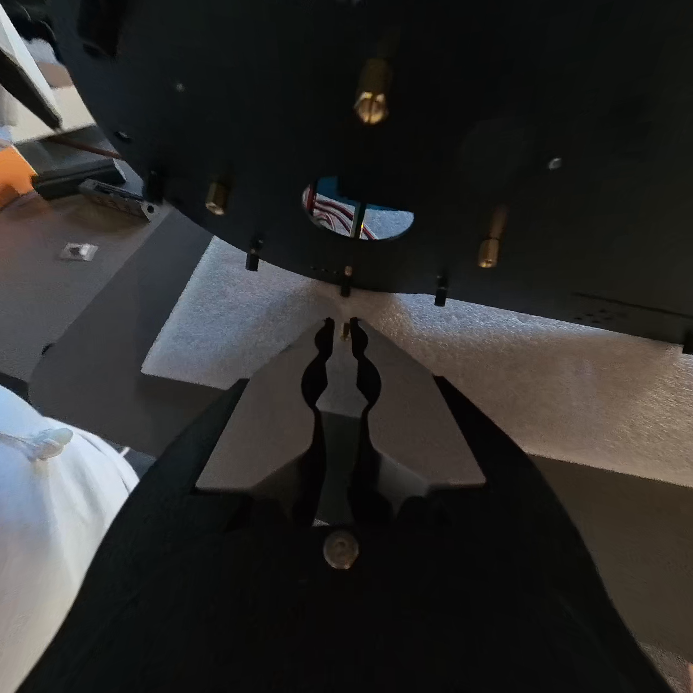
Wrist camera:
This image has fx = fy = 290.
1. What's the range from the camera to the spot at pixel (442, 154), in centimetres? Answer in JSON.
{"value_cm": 7.3}
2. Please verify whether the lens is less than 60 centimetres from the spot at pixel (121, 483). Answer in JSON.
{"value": true}
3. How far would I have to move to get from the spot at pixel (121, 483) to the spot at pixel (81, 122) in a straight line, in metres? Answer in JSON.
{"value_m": 0.979}
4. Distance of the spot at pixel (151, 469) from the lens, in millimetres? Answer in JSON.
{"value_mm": 67}
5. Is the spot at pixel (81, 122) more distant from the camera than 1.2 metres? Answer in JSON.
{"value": false}
